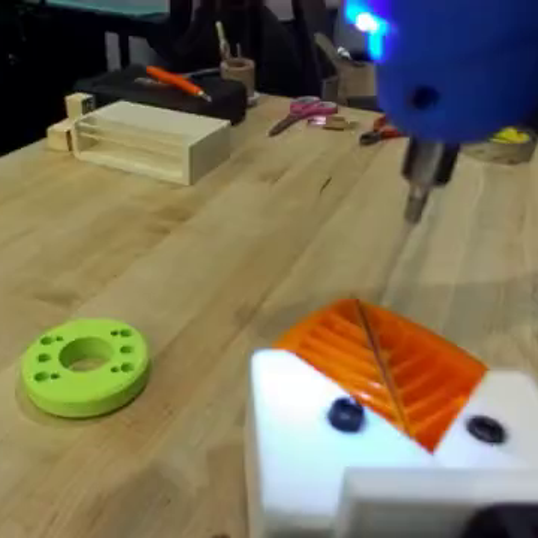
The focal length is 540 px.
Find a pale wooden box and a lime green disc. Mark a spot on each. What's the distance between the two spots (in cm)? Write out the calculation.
Pale wooden box: pixel (165, 144), depth ~ 68.3 cm
Lime green disc: pixel (85, 363), depth ~ 40.4 cm
Gap in the image plane ~ 23.2 cm
Depth gap = 68.3 - 40.4 = 27.9 cm
Straight-line distance = sqrt(gap in the image plane**2 + depth gap**2) = sqrt(23.2**2 + 27.9**2) = 36.3 cm
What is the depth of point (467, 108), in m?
0.11
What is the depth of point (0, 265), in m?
0.52
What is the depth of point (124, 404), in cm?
37.6
